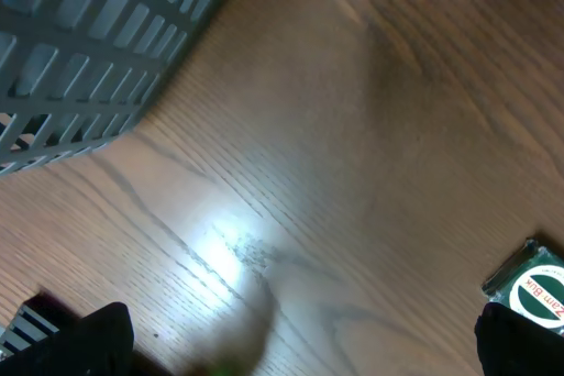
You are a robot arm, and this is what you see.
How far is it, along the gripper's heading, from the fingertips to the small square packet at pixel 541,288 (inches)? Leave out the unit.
6.2
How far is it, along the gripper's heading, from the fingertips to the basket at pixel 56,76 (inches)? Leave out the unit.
4.1
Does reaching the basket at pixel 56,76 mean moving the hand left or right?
left
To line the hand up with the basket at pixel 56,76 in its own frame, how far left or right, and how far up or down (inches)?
left by 4.5, then up by 2.0
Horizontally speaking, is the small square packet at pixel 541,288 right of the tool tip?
Yep
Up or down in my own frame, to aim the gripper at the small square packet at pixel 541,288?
down
